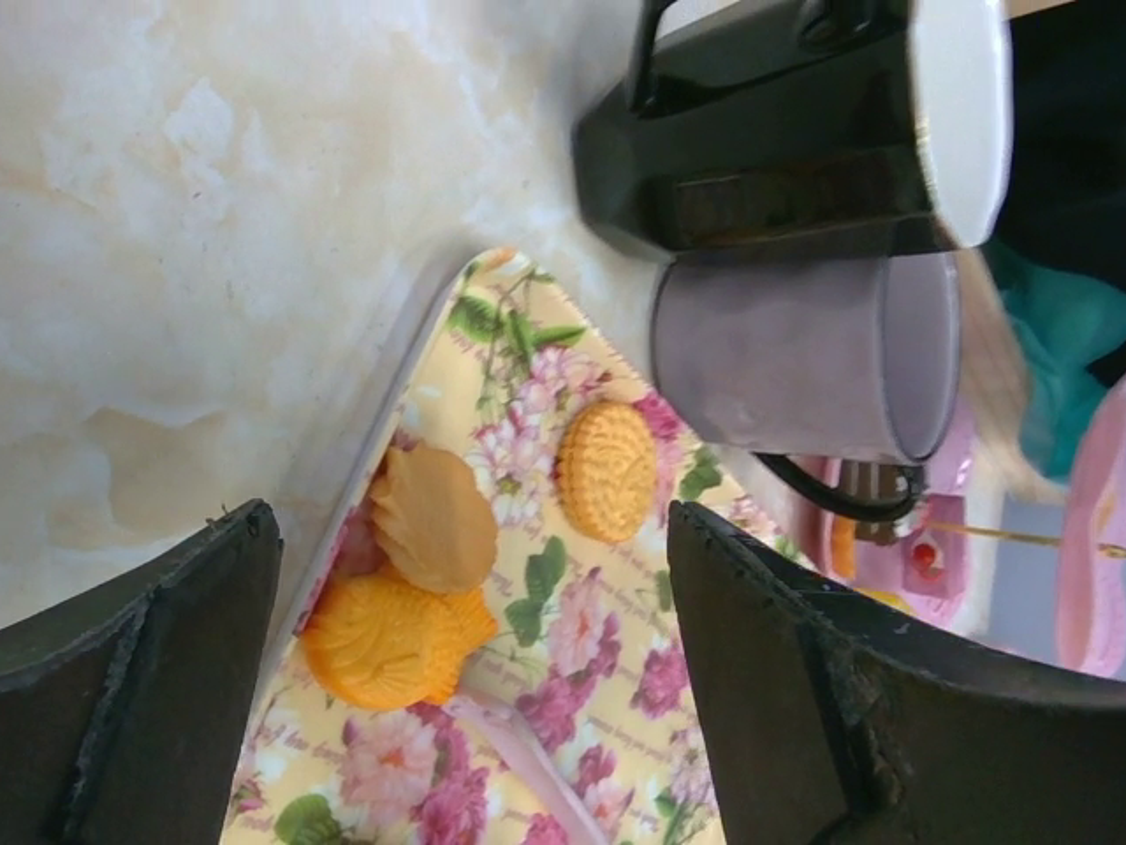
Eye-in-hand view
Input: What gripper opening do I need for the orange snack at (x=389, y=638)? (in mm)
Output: 31
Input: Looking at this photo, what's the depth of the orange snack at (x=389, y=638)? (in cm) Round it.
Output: 19
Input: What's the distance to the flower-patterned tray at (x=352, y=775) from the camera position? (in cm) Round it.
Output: 20
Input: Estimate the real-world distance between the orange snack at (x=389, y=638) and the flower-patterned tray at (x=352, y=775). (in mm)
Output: 45
